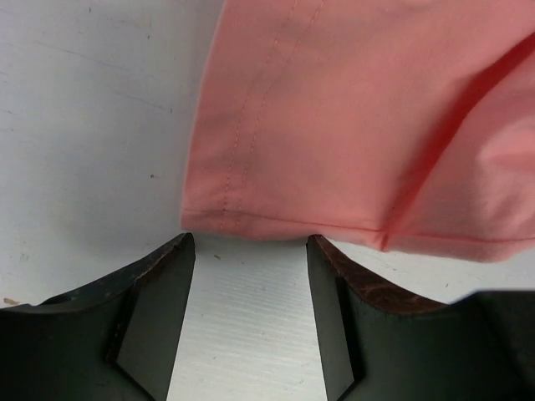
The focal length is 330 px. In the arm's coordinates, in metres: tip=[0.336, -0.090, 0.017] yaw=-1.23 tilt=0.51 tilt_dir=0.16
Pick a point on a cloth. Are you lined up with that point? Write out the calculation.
Cloth: pixel (370, 123)
Spot straight below the gripper: (249, 240)
Error right in the image: about 0.049 m
Error up in the image: about 0.053 m
Image right, in the arm's axes = (cos(yaw), sin(yaw)) = (cos(-1.23), sin(-1.23)) = (0.334, -0.942)
Image up, in the arm's axes = (-sin(yaw), cos(yaw)) = (0.942, 0.334)
Move = error right * image right + error up * image up = 0.049 * (0.334, -0.942) + 0.053 * (0.942, 0.334) = (0.066, -0.028) m
Goal = tip + move = (0.336, -0.090) + (0.066, -0.028) = (0.402, -0.118) m
Distance to move = sqrt(0.066^2 + (-0.028)^2) = 0.072 m
Lined up (within 0.02 m)? 0.072 >= 0.02, so no
